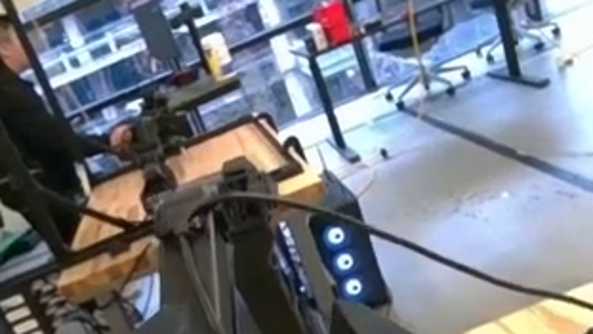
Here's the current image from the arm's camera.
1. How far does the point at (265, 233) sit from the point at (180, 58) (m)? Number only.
2.934
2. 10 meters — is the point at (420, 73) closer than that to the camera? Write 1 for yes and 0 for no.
1
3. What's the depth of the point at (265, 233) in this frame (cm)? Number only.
51.1
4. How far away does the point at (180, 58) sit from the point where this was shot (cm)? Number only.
331.4
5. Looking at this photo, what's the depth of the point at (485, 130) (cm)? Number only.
415.4
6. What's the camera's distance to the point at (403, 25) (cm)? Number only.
489.8
